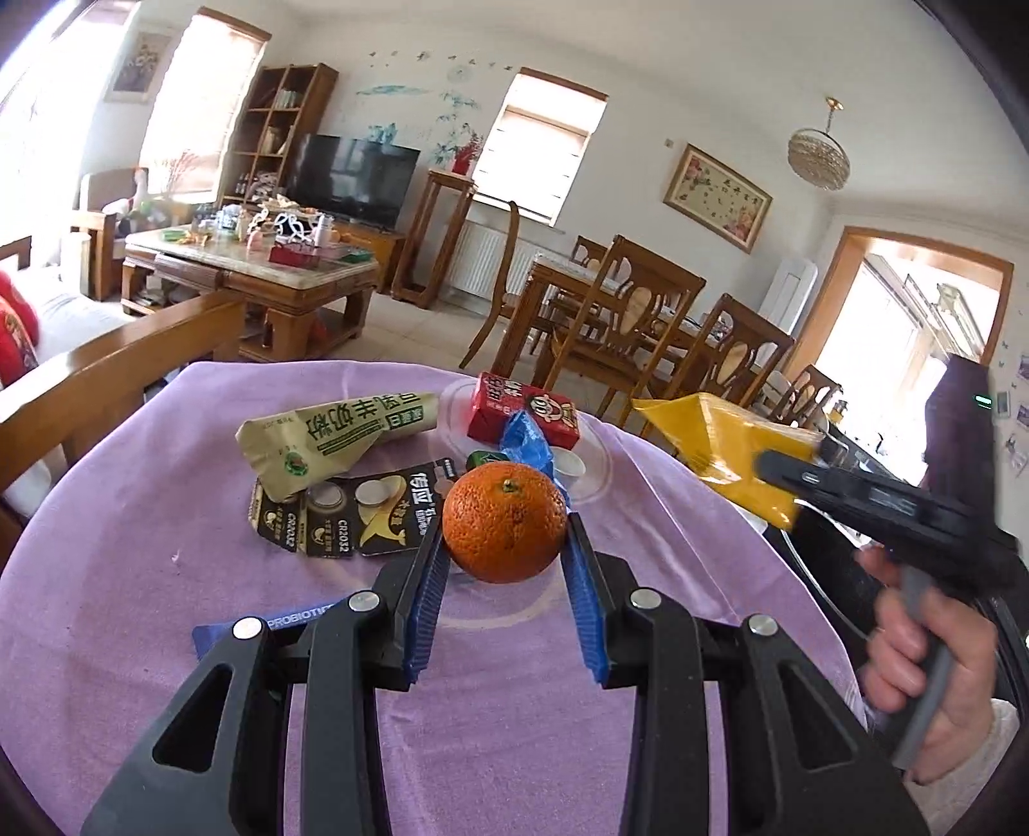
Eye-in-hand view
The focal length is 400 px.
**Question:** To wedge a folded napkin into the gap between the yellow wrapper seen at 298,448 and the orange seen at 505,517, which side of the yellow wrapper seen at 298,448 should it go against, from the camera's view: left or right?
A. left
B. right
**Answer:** B

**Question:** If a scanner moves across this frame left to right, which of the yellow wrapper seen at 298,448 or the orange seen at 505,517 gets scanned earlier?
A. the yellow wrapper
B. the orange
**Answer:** A

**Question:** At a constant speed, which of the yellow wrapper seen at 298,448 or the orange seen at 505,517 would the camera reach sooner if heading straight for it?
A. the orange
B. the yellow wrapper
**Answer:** A

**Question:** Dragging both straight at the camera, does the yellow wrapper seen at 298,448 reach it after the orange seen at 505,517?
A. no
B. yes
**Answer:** B

